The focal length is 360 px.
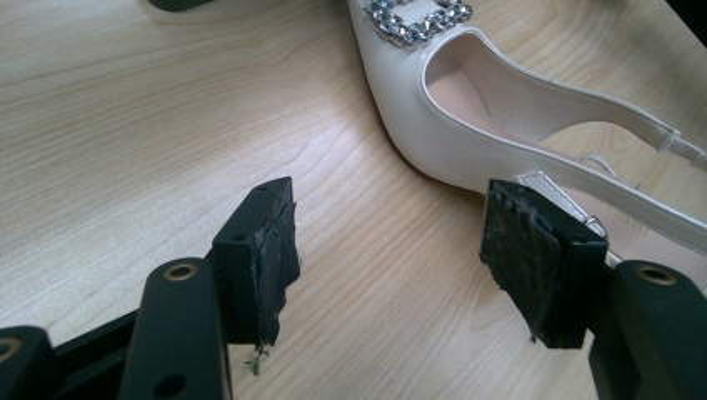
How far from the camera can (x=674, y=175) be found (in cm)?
30.5

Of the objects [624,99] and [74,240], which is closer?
[74,240]

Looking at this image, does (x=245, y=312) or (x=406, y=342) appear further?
(x=406, y=342)

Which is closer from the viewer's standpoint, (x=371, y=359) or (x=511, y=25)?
(x=371, y=359)

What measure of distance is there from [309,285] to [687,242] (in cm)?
14.6

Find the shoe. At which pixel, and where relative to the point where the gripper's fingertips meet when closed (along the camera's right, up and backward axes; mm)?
(501, 117), offset (80, 52, -108)

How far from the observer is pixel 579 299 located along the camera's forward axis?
0.07m

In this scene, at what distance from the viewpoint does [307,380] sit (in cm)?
15.2

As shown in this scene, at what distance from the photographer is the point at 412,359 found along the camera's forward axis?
0.564ft

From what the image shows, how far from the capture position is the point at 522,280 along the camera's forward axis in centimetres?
8.7

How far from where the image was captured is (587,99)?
0.18m

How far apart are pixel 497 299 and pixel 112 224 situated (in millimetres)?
191

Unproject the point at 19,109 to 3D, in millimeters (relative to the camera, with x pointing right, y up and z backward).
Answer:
(-137, 37, -147)

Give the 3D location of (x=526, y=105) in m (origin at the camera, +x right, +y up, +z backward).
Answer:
(0.098, 0.054, -0.204)

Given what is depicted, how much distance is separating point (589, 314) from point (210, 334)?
74 mm

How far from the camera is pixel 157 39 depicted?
179mm

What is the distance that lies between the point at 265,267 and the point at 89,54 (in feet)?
0.51

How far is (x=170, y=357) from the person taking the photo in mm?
51
